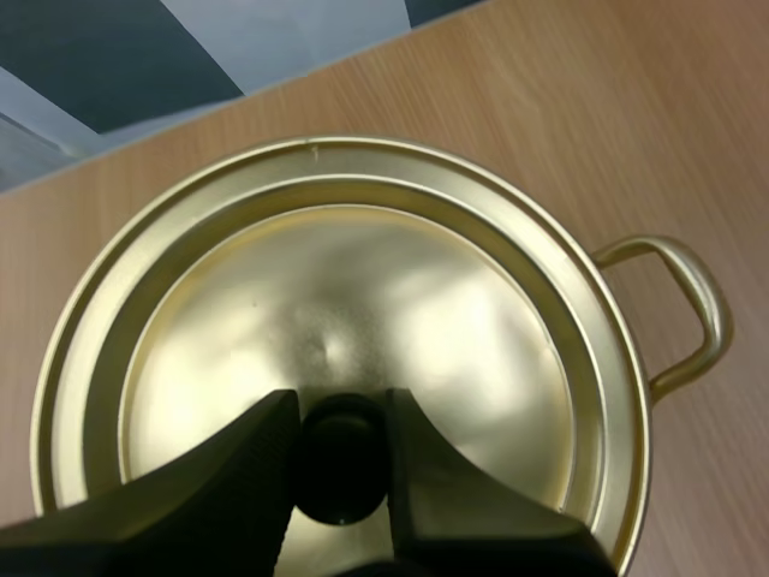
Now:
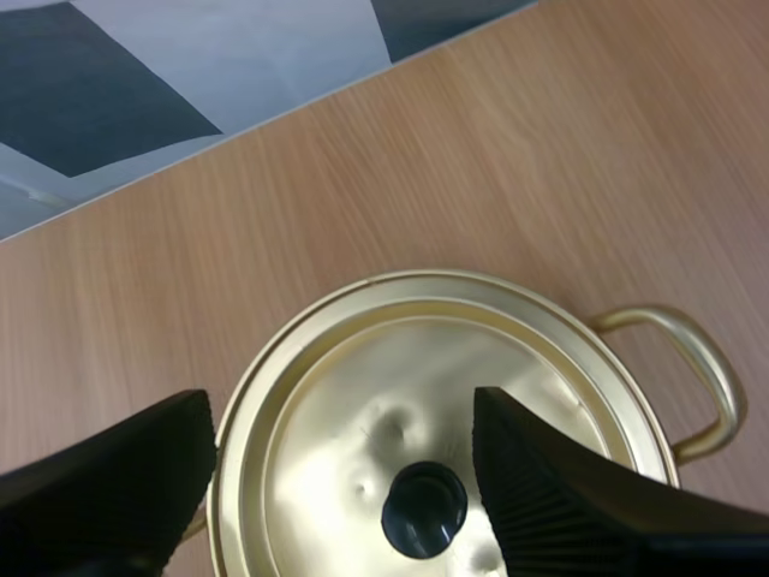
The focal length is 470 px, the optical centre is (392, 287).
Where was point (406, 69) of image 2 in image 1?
[425, 34]
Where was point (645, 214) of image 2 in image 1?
[647, 175]
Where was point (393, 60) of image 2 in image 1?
[413, 25]
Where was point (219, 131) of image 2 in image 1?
[242, 93]
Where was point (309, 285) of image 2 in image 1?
hidden
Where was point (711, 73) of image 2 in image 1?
[721, 43]
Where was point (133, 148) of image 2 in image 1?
[161, 105]
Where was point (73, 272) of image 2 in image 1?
[98, 214]
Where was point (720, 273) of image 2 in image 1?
[717, 232]
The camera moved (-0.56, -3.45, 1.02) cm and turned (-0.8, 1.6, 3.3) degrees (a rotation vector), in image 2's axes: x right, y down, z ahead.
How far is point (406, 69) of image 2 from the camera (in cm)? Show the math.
Same point in image 1: (425, 34)
Lens distortion: small
Corrected for the turn = (425, 34) rotated by (0.8, -1.6, -3.3) degrees = (397, 25)
Shift in y = 25 - 69 = -44 px
Pixels from centre = 25 - 287 = -262 px
Depth = (focal length * move down - pixels from centre * move ahead) / shift = (470 * (-3.45) - (-262) * 1.02) / (-44) = (-1621.5 - (-267.24)) / (-44) = -1354.26 / (-44) = 30.8 cm
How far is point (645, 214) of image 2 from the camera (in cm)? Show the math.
Same point in image 1: (647, 175)
Lens distortion: small
Corrected for the turn = (647, 175) rotated by (0.8, -1.6, -3.3) degrees = (624, 156)
Shift in y = 156 - 214 = -58 px
Pixels from centre = 156 - 287 = -131 px
Depth = (focal length * move down - pixels from centre * move ahead) / shift = (470 * (-3.45) - (-131) * 1.02) / (-58) = (-1621.5 - (-133.62)) / (-58) = -1487.88 / (-58) = 25.7 cm
